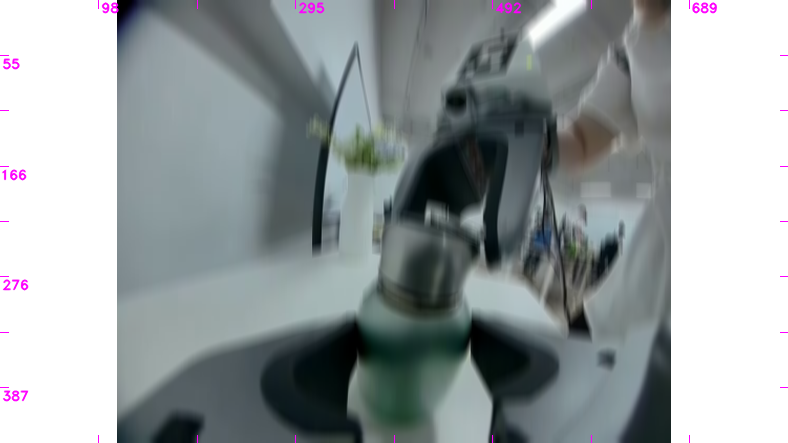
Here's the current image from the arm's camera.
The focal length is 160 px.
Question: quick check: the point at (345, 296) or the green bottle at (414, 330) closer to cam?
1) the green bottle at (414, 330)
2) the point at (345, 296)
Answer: 1

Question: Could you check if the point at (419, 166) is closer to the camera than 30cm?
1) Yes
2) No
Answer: 1

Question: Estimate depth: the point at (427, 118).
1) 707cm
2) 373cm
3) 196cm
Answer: 2

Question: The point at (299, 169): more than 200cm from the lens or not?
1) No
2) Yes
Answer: 1

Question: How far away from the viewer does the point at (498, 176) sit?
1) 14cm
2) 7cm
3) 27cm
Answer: 2

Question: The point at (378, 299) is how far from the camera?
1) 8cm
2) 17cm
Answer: 1

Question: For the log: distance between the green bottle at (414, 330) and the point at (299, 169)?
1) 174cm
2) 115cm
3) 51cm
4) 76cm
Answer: 2

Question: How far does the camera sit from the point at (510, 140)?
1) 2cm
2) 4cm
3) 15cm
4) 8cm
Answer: 4

